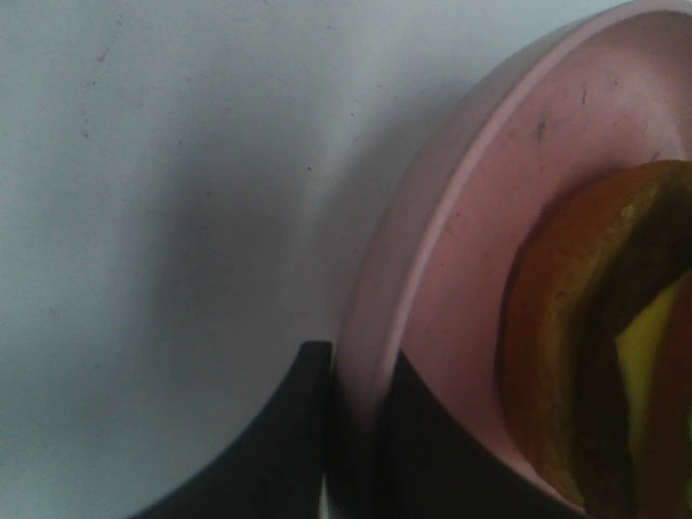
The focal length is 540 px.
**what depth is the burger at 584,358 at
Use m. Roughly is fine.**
Roughly 0.12 meters.

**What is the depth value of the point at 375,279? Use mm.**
That's 92 millimeters.

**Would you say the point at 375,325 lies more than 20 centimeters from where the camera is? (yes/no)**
no

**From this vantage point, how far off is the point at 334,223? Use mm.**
193 millimeters, roughly.

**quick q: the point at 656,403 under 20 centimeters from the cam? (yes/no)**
yes

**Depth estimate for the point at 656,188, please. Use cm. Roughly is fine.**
12 centimeters or so.

